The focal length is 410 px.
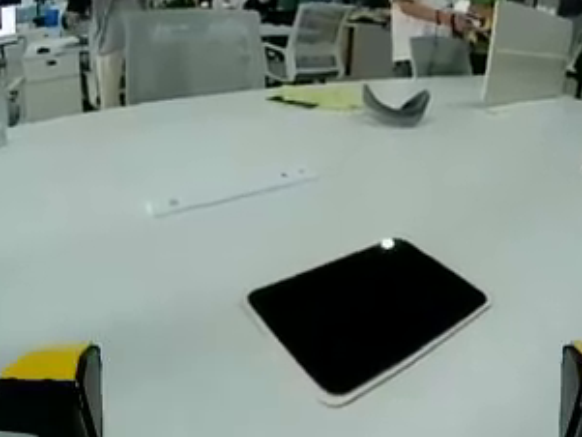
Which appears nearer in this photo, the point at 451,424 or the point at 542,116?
the point at 451,424

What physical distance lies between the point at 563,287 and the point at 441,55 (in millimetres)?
1556

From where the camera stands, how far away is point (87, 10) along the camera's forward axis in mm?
1910

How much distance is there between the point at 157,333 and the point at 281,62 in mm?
2728

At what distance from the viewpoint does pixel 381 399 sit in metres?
0.32

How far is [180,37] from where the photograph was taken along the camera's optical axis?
113.3 centimetres

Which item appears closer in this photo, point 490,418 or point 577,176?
point 490,418

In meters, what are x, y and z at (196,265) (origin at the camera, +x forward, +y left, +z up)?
(0.476, 0.112, -0.057)

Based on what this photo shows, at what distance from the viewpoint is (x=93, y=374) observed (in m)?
0.10

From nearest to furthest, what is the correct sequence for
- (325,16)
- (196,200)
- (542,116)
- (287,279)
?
(287,279), (196,200), (542,116), (325,16)

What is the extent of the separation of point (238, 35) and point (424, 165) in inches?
31.26

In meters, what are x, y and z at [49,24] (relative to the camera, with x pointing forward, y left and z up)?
(4.452, 3.412, 2.538)

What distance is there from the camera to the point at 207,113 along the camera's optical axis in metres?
0.99

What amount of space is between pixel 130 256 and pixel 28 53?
95.11 inches

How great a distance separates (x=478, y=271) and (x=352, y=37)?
4817 mm

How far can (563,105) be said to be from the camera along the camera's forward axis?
1360 millimetres

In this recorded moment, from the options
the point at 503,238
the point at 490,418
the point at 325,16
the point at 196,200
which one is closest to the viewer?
the point at 490,418

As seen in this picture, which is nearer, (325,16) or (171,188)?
(171,188)

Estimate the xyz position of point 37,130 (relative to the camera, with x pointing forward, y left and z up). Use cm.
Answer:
(86.5, 64.0, 19.9)

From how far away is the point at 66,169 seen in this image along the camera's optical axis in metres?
0.69

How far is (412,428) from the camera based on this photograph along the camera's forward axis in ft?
0.97

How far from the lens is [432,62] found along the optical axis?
167.7cm

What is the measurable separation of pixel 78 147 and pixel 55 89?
1.89 meters
